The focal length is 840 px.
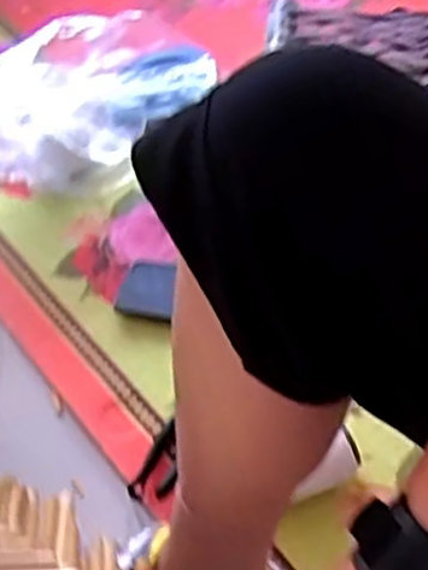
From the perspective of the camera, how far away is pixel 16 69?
1.023 meters

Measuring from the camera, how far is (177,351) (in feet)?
1.580

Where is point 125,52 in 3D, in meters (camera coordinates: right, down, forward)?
(-0.119, -0.313, 1.139)

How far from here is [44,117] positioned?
3.356ft

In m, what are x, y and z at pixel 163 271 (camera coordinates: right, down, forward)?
(-0.055, -0.014, 0.912)

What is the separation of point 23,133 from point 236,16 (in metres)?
0.412

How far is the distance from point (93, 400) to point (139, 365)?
60 mm

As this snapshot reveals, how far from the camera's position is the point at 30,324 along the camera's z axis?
34.80 inches

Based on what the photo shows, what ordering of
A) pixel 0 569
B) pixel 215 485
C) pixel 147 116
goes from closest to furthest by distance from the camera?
1. pixel 0 569
2. pixel 215 485
3. pixel 147 116

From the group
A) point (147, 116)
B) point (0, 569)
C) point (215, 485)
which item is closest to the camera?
point (0, 569)

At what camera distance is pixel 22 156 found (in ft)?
3.284

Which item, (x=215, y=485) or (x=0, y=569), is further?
(x=215, y=485)

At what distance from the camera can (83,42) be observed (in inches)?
43.08

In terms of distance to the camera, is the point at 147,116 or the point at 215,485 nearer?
the point at 215,485

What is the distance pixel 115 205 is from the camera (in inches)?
39.47

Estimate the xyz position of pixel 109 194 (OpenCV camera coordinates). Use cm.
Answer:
(-12.5, -10.7, 100.3)

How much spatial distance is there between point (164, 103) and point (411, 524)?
0.754 m

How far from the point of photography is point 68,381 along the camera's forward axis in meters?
0.834

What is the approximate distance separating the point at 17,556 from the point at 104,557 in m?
0.049

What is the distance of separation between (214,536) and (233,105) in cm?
29.9

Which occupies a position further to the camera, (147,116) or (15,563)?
(147,116)

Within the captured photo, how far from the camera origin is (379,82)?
386 millimetres

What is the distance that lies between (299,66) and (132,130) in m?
0.615
